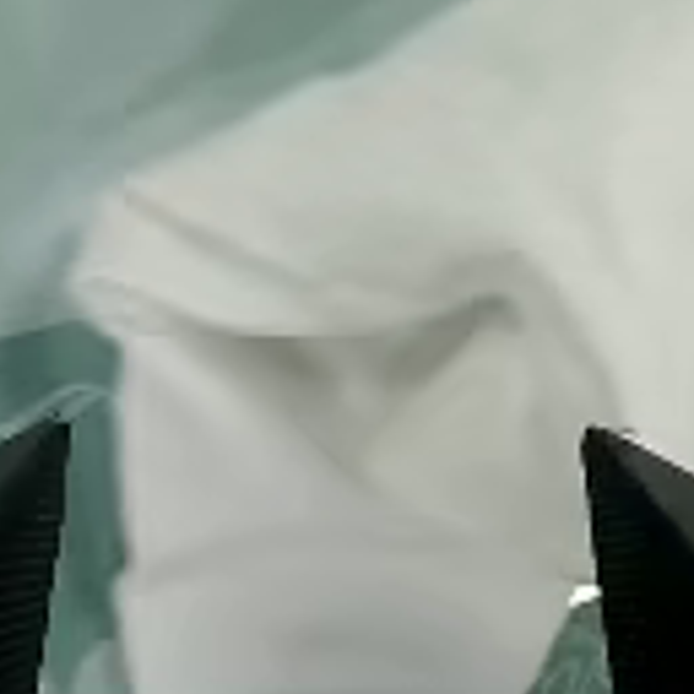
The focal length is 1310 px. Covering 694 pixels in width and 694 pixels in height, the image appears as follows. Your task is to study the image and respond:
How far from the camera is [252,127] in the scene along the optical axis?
0.287 metres

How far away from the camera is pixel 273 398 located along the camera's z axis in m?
0.302

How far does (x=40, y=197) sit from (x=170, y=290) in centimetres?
3.4

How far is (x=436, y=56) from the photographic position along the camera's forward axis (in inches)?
12.10

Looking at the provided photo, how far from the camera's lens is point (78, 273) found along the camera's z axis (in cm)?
27.6

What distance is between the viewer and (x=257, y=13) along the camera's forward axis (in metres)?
0.282

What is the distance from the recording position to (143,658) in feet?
0.993

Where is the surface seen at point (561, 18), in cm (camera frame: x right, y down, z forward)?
(5.3, -8.2, 32.1)

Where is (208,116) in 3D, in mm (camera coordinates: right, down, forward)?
(-30, -50, 282)

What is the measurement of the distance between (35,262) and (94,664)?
9.5cm

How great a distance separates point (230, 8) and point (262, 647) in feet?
0.490

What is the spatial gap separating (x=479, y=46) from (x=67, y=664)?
0.173m

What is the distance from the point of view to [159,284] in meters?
0.281

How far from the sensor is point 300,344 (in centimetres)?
30.2

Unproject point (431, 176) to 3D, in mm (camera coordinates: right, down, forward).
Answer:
(20, -40, 303)

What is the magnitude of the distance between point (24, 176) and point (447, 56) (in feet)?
0.347

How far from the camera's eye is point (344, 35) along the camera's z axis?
0.964 feet
